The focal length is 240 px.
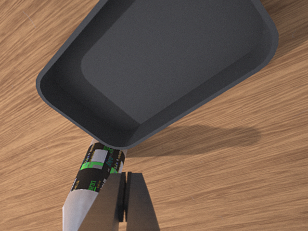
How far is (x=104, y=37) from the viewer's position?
22.0 centimetres

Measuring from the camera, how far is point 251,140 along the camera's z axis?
283 mm

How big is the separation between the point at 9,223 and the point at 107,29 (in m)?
0.526

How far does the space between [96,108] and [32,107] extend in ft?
0.272

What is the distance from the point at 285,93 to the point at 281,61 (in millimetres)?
36

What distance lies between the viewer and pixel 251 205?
1.215 feet

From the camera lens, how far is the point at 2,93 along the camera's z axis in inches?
11.14

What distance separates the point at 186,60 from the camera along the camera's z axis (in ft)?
0.737

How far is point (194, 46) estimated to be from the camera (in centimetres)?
21.5

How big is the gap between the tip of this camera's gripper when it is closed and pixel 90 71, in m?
0.144

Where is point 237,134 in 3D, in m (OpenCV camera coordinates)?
(0.098, 0.022, 0.280)

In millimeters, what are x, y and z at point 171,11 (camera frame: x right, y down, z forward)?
(14, -85, 198)

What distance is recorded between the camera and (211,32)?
205 mm

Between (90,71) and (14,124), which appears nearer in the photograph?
(90,71)

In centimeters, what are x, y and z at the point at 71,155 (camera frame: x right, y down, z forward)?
(-11.8, 5.8, 34.5)

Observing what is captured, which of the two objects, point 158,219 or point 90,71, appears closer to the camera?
point 90,71

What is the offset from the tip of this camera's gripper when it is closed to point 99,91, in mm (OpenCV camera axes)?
(-44, -62, 124)

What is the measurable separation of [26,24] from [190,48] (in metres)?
0.153

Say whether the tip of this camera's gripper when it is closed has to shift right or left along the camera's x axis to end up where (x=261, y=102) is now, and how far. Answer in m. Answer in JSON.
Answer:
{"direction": "right", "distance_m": 0.126}

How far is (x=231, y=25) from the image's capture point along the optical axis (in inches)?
7.86

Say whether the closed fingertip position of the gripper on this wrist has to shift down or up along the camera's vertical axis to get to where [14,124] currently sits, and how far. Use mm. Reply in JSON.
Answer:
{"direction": "up", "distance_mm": 25}

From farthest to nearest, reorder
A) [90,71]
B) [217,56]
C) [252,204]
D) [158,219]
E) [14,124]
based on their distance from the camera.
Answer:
1. [158,219]
2. [252,204]
3. [14,124]
4. [90,71]
5. [217,56]

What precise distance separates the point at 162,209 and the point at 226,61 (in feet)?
0.949

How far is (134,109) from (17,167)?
0.240 metres

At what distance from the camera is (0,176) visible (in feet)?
1.330

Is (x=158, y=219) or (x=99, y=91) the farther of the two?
(x=158, y=219)

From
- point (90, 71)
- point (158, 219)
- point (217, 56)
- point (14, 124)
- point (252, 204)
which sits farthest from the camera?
point (158, 219)
